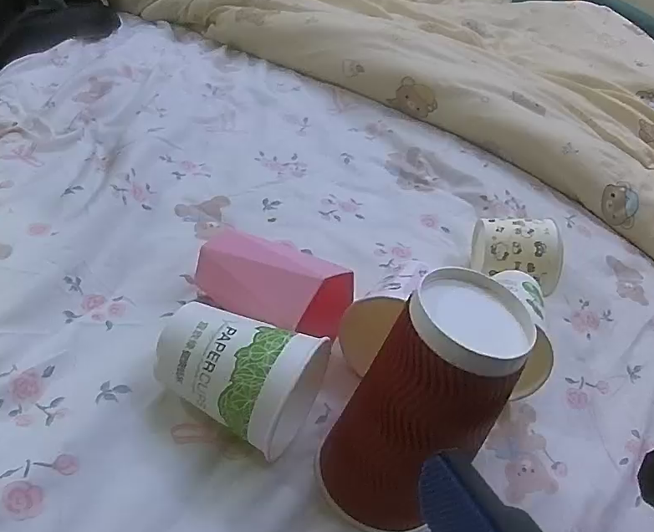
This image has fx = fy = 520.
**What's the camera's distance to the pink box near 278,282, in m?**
Close to 0.31 m.

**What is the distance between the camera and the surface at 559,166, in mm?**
Close to 555 mm.

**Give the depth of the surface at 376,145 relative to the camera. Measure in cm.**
Roughly 59 cm from the viewpoint.

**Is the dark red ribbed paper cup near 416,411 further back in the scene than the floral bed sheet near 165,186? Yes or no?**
No.

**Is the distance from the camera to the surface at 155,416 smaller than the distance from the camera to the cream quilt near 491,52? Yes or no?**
Yes.

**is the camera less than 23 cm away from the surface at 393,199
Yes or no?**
No.

